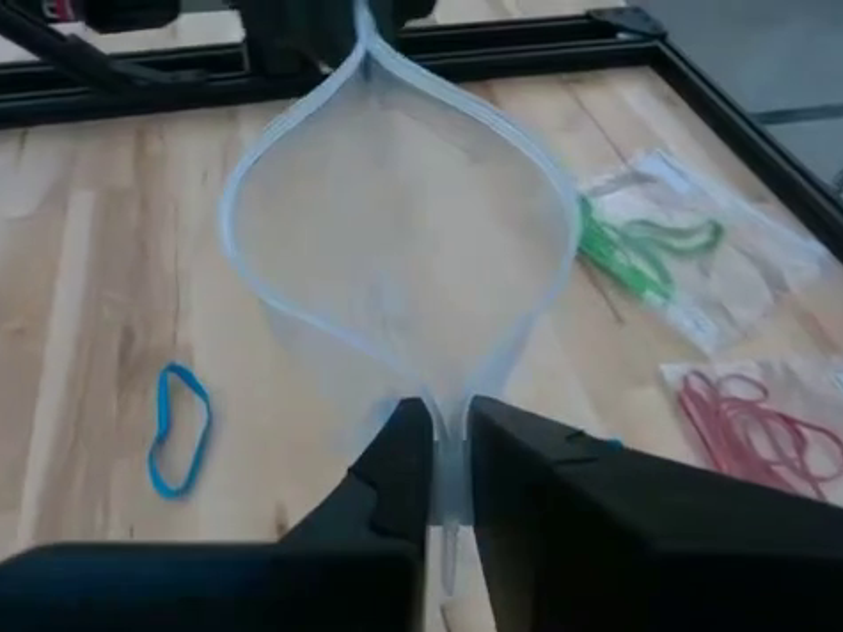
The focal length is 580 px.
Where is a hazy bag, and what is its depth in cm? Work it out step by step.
Pixel: (701, 256)
Endpoints: (609, 176), (772, 306)
Size in the image = √((772 − 609)² + (306 − 176)²) = 208 px
Real size ≈ 15.1 cm
Depth = focal length × real size ÷ size in the image = 580 × 15.1 ÷ 208 = 42.1 cm
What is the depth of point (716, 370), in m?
0.346
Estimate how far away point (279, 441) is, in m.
0.312
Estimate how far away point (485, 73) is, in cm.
54.3
